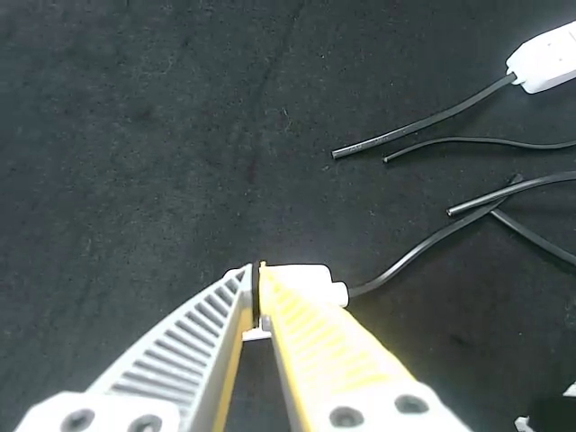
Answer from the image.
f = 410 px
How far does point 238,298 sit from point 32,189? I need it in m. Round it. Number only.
0.14

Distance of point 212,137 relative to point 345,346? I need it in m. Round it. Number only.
0.15

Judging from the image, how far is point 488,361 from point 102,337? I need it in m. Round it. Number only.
0.18

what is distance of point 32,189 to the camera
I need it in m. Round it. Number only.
0.19

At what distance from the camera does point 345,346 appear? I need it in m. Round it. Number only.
0.09

